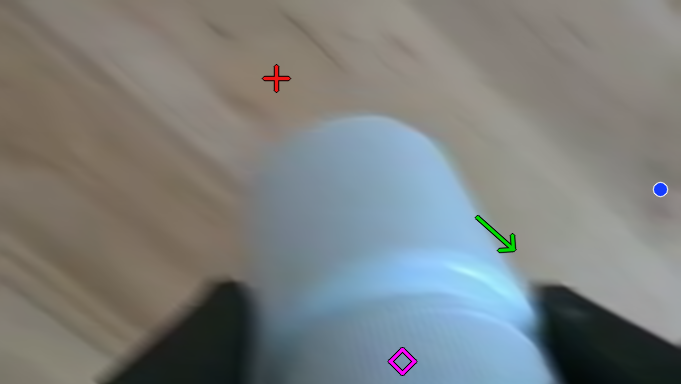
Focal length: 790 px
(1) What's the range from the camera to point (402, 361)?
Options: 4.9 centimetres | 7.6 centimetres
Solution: 7.6 centimetres
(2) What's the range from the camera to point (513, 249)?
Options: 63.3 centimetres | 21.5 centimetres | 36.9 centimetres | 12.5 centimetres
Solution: 21.5 centimetres
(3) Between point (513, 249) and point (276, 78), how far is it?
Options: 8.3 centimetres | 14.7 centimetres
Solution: 8.3 centimetres
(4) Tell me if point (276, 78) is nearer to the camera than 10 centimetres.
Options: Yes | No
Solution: No
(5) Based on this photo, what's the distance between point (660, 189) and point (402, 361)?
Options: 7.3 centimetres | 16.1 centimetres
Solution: 16.1 centimetres
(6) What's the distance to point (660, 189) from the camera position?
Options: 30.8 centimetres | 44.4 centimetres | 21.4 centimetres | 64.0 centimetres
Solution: 21.4 centimetres
